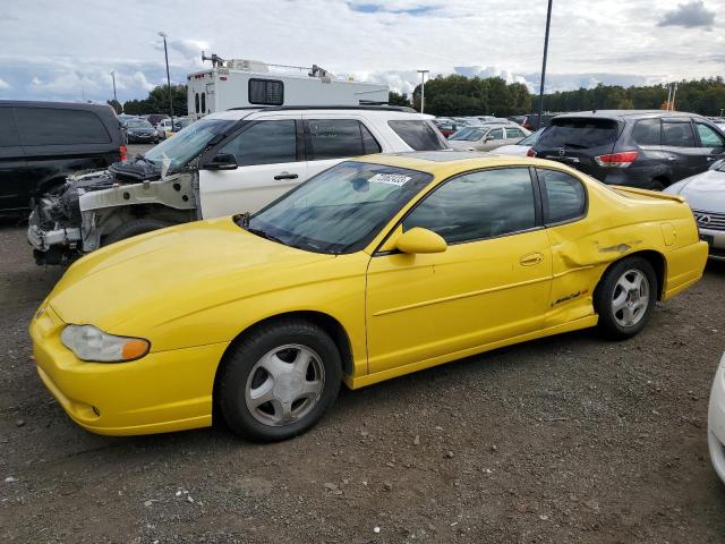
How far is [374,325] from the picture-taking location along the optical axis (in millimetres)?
3301

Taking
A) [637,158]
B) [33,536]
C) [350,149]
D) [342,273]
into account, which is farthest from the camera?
[637,158]

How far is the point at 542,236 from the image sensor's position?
3.96m

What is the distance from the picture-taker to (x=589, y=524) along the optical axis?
2.61 m

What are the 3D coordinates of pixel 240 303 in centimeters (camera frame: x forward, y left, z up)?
(294, 61, -15)

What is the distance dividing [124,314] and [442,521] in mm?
1764

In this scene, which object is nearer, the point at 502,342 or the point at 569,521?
the point at 569,521

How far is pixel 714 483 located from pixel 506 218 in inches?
73.8

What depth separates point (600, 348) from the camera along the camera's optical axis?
447 centimetres

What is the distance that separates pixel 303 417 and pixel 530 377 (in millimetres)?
1653

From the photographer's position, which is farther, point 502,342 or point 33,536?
point 502,342

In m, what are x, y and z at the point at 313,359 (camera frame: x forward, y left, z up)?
(3.20, 0.27, -0.48)

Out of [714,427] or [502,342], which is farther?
[502,342]

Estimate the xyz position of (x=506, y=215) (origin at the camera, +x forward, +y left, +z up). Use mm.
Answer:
(3895, -953, 370)

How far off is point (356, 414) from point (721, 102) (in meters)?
82.0

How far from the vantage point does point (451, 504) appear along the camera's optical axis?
272cm

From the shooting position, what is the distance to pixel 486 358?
169 inches

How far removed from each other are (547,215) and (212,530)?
2872 millimetres

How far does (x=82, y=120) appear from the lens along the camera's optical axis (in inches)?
348

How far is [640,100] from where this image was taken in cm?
7494

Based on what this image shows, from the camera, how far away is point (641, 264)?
4512 millimetres

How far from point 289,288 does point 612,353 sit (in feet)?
8.71

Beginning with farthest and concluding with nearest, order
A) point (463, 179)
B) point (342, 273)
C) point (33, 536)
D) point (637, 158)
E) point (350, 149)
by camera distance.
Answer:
point (637, 158) → point (350, 149) → point (463, 179) → point (342, 273) → point (33, 536)
